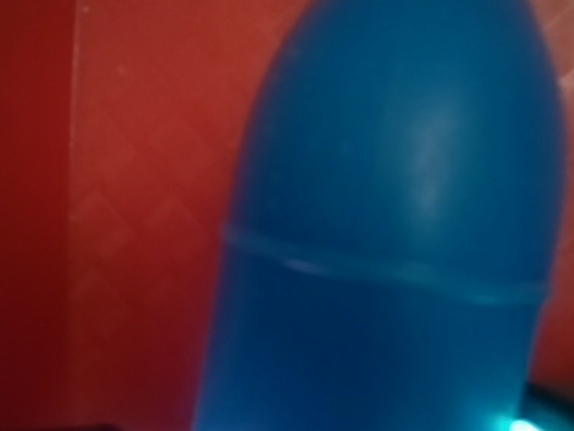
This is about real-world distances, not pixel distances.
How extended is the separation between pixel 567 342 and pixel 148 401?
2.96 inches

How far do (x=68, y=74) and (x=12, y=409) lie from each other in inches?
2.25

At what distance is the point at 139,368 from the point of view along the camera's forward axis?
9.0cm

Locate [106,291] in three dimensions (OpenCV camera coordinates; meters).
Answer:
(-0.033, 0.014, 0.090)

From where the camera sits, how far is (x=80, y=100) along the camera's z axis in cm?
8.9

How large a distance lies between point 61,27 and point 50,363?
5.8 cm

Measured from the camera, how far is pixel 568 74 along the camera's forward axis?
7.7 cm

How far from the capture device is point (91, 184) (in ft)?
0.293

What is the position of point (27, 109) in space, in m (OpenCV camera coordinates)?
(-0.041, -0.017, 0.082)

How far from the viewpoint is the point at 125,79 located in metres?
0.087

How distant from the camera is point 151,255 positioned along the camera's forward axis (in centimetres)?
8.8

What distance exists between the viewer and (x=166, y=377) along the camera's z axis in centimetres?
8.9

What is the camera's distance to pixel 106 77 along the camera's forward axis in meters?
0.088

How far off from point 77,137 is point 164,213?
0.067 ft

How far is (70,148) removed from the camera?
9.0cm

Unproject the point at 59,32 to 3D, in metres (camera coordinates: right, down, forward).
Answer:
(-0.038, -0.031, 0.086)

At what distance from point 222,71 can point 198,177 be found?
0.70 inches
